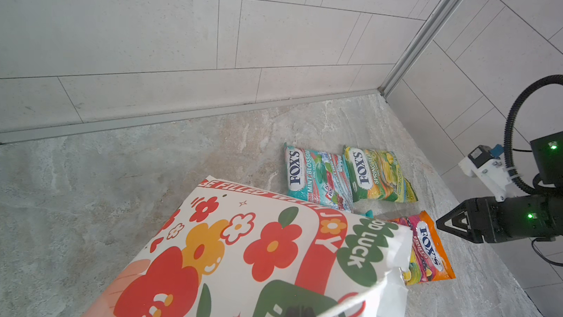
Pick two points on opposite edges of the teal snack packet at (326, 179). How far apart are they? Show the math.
Real span: about 14.7 cm
Endpoints: (286, 171), (349, 184)
Span in pixels = sqrt((349 - 286)^2 + (184 - 171)^2) = 64 px
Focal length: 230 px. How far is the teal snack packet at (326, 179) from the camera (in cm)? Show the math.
Depth = focal length * real span / span in pixels = 230 * 14.7 / 64 = 52.8 cm
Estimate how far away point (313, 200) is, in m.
0.47
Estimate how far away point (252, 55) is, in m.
0.46
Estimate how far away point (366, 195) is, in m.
0.52
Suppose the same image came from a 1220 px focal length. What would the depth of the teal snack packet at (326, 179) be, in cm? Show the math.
Depth = focal length * real span / span in pixels = 1220 * 14.7 / 64 = 280.2 cm
